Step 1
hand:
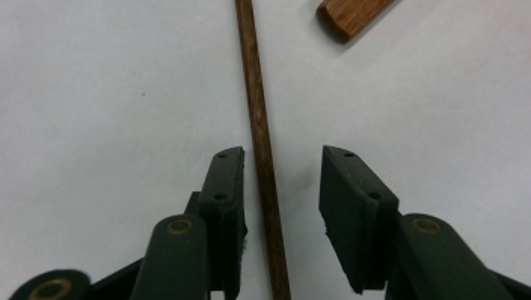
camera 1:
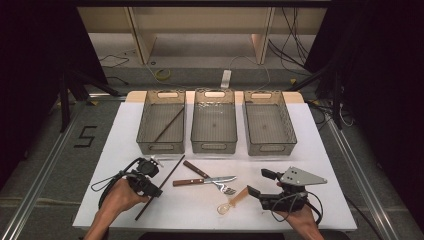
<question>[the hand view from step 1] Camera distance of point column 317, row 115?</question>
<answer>12.2 cm.</answer>
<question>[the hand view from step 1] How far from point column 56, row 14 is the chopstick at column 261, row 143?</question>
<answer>8.4 cm.</answer>
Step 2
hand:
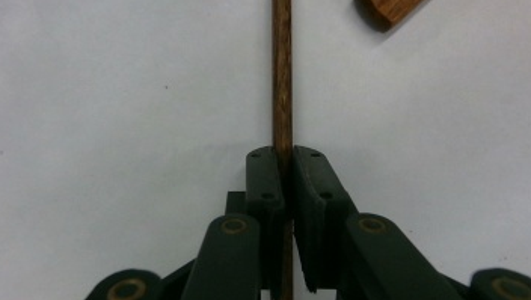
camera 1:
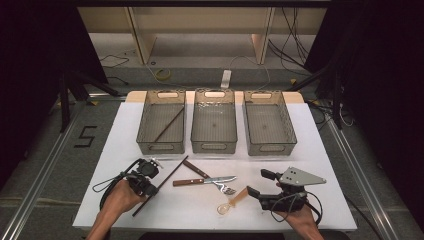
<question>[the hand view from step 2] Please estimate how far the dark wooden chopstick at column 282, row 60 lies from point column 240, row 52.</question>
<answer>1.5 cm.</answer>
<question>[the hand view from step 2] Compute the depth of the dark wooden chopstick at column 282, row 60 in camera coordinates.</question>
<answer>10.6 cm.</answer>
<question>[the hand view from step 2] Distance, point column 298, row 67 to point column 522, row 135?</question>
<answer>8.3 cm.</answer>
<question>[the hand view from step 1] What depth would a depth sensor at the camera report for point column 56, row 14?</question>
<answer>10.9 cm.</answer>
